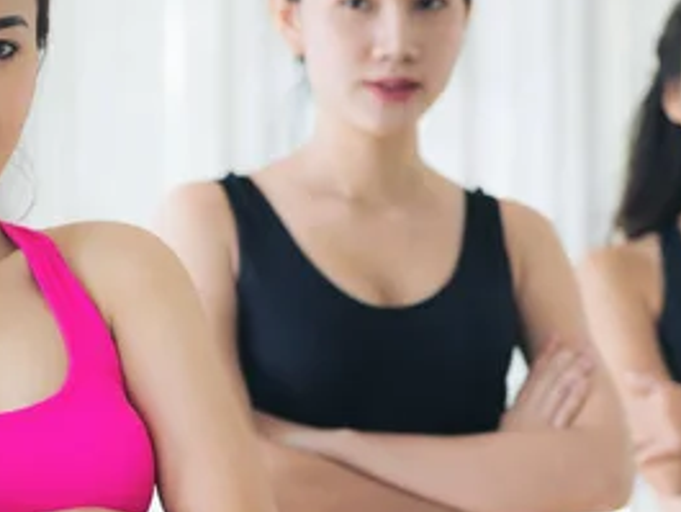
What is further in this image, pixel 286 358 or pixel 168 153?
pixel 168 153

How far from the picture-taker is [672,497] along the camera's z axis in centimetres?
279

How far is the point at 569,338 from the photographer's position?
2342 millimetres

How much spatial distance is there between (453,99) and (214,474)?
184cm

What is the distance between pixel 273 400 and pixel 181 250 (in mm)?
206

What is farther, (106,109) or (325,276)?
(106,109)

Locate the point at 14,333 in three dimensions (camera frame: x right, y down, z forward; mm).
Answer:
(-295, 70, 1741)

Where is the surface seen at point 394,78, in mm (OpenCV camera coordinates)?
(63, -207, 2246)

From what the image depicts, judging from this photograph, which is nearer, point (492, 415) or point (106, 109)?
point (492, 415)

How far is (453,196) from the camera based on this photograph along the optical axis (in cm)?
241

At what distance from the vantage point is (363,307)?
2.24 m

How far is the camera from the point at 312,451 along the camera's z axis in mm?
2158

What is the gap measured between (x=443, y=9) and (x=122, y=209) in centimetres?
67

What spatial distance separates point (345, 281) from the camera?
2277mm

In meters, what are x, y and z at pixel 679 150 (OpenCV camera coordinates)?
(0.52, -0.16, 2.96)

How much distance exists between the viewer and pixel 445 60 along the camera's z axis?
2.28m

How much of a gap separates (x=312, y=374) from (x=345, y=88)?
340 millimetres

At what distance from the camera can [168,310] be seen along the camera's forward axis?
1.79 m

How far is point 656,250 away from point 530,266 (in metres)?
0.56

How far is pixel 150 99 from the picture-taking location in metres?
2.77

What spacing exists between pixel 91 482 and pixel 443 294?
0.70 meters
